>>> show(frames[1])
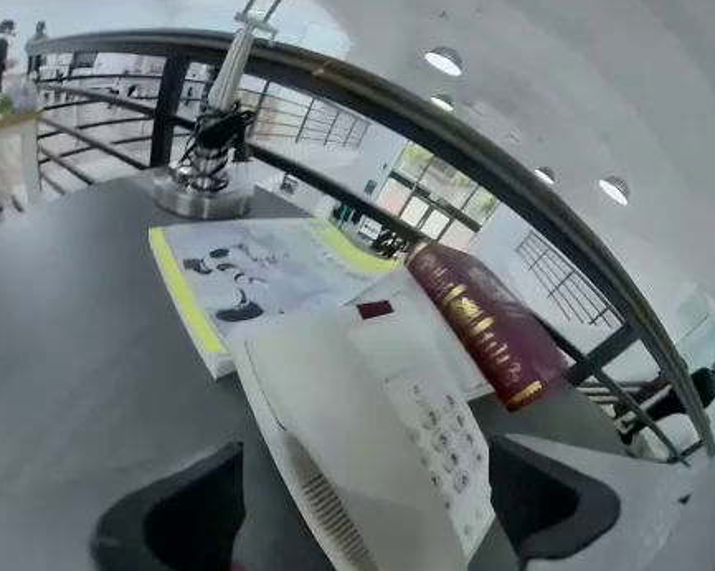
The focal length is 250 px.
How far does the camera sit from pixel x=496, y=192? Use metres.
0.436

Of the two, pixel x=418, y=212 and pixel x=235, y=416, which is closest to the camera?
pixel x=235, y=416

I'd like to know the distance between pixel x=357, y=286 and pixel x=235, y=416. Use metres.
0.192

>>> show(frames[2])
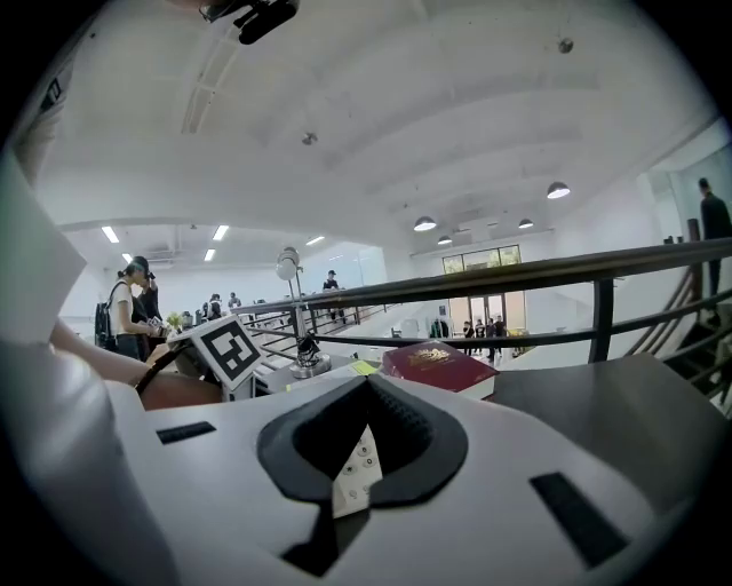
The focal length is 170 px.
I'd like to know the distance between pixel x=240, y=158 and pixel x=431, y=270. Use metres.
7.232

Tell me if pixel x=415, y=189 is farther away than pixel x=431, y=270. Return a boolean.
False

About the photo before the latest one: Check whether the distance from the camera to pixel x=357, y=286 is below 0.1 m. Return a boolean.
False

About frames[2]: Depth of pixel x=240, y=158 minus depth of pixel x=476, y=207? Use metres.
-3.068

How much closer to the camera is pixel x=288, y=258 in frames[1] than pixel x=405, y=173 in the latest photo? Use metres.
3.281

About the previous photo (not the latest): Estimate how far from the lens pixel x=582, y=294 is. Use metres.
3.997

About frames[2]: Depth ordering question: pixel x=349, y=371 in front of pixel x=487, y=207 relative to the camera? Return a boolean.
True

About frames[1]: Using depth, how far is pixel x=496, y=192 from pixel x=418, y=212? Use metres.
7.340

